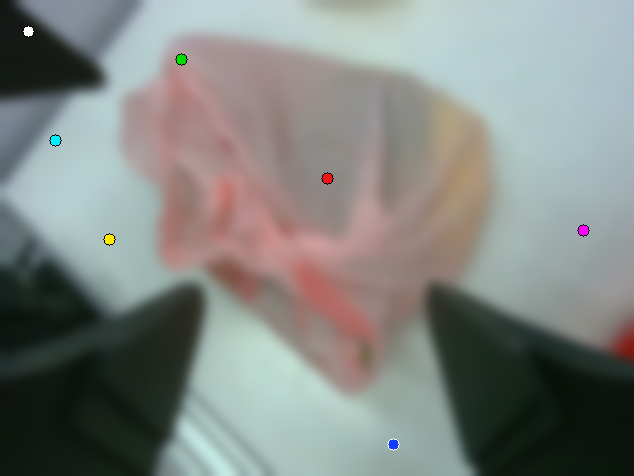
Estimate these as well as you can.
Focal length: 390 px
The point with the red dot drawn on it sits 0.304 m from the camera.
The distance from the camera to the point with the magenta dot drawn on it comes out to 0.364 m.
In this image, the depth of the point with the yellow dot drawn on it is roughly 0.509 m.
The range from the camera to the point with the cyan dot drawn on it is 0.579 m.
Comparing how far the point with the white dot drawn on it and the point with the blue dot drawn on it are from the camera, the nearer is the point with the white dot drawn on it.
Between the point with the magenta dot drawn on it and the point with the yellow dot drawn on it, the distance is 0.543 m.
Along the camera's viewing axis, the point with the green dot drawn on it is 0.294 m out.
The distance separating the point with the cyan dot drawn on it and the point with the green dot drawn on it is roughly 0.405 m.
